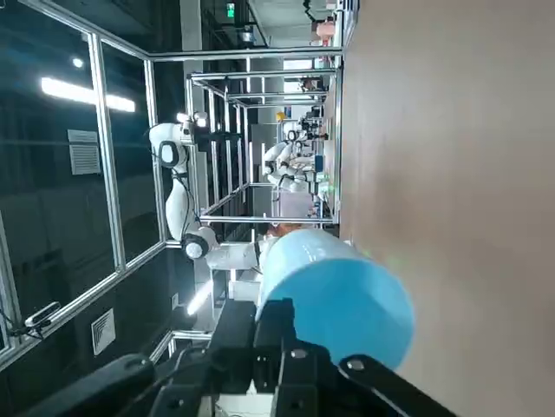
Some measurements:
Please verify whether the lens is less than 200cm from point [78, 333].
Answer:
no
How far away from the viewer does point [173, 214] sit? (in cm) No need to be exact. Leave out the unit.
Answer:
145
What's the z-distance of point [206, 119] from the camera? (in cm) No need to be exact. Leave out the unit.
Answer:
139
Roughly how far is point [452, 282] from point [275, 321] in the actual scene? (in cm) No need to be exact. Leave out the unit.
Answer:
37
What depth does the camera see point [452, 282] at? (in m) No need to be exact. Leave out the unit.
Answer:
0.42
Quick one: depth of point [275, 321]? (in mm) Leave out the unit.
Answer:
127
